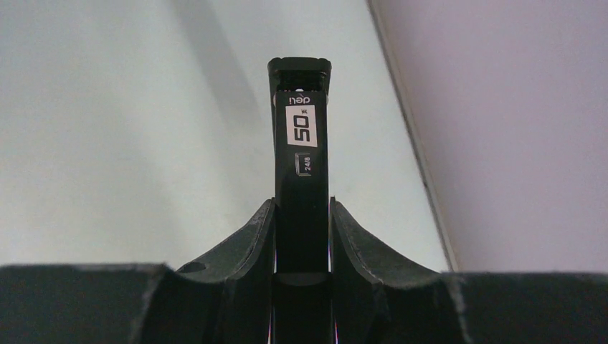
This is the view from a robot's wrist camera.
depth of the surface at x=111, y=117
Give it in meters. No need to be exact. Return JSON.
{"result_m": 0.30}
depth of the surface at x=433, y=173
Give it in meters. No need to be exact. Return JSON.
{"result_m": 0.42}
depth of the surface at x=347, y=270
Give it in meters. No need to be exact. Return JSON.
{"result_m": 0.08}
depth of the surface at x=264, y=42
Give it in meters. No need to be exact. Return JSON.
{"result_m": 0.35}
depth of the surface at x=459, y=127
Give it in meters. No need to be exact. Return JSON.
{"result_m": 0.37}
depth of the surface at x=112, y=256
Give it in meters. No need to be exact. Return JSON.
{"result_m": 0.29}
